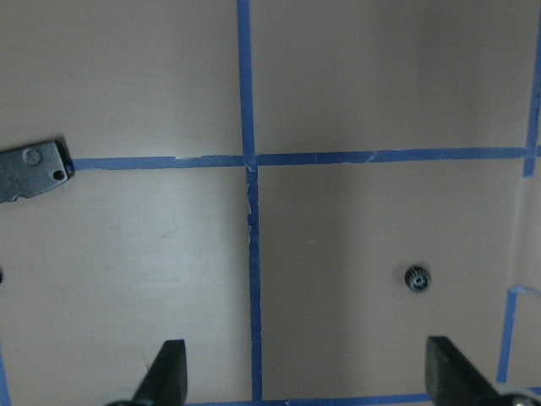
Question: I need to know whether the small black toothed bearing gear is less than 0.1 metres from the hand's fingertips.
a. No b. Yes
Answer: a.

